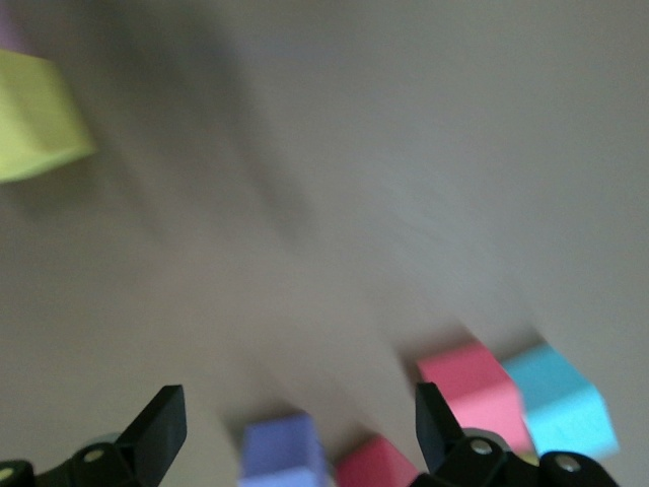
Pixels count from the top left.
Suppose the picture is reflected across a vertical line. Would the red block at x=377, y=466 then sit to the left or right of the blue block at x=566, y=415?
right

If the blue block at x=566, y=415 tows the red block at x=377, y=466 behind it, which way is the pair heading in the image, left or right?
right

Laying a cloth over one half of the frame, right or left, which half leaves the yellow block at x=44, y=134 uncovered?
right

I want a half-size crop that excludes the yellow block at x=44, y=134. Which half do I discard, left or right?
left

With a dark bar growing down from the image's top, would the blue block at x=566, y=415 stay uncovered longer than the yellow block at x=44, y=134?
yes

